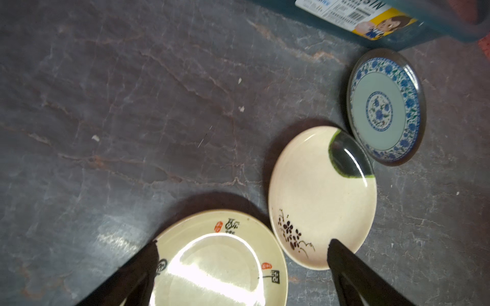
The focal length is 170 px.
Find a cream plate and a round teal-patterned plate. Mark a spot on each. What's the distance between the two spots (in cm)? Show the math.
Cream plate: pixel (322, 190), depth ~ 21.4 cm
Round teal-patterned plate: pixel (385, 92), depth ~ 25.2 cm
Offset in the image plane ~ 16.7 cm
Depth offset = 25.2 - 21.4 = 3.8 cm
Total distance = sqrt(offset in the image plane**2 + depth offset**2) = sqrt(16.7**2 + 3.8**2) = 17.1 cm
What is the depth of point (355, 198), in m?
0.225
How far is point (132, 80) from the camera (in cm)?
15.8
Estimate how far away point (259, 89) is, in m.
0.196
